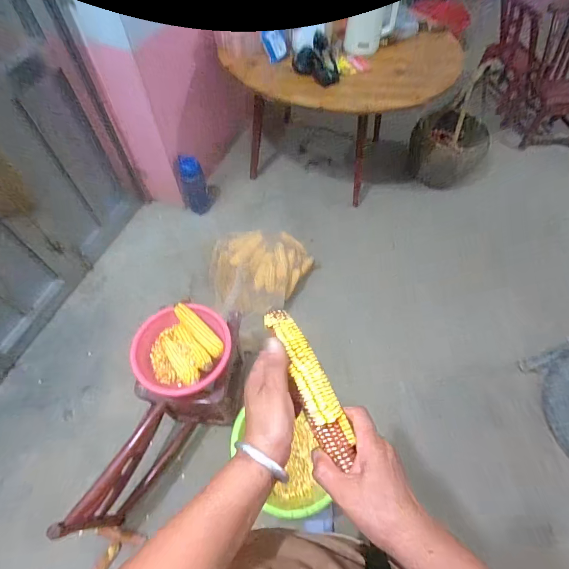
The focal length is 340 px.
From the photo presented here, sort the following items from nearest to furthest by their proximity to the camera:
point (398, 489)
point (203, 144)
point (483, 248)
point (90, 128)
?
point (398, 489) → point (90, 128) → point (483, 248) → point (203, 144)

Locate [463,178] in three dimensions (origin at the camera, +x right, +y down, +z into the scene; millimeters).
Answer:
(990, -588, 1874)

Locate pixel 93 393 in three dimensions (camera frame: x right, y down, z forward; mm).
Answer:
(-796, 452, 1405)

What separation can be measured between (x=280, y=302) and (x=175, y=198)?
81.5 cm

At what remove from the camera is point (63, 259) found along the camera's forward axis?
154.8cm

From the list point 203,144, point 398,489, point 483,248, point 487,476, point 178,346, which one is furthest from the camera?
point 203,144

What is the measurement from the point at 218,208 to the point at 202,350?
109.6 cm

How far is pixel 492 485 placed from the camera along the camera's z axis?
125.1cm

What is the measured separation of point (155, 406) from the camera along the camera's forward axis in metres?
1.00

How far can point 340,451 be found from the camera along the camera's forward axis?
352 millimetres

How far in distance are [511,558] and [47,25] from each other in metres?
2.41

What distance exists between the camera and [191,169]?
1.63 meters

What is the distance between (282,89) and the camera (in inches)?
58.76

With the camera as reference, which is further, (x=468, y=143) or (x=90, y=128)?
(x=468, y=143)

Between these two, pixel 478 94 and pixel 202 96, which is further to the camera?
pixel 202 96

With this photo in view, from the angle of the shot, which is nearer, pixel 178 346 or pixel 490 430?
pixel 178 346

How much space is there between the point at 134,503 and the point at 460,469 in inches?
47.26

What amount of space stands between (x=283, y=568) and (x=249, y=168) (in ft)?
6.01

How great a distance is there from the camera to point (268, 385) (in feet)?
1.11

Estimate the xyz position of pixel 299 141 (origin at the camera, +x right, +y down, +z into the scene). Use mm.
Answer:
(94, -918, 2173)

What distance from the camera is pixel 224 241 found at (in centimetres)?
150.5

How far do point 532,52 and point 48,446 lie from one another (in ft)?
9.97

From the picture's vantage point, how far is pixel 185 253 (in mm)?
1782
